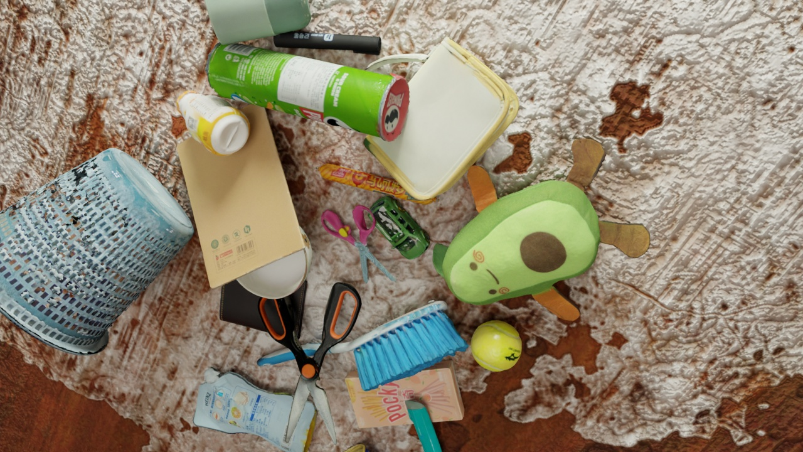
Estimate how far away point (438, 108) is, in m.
0.647
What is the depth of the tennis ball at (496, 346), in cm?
74.2
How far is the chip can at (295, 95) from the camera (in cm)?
66.4
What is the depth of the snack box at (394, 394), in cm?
81.8
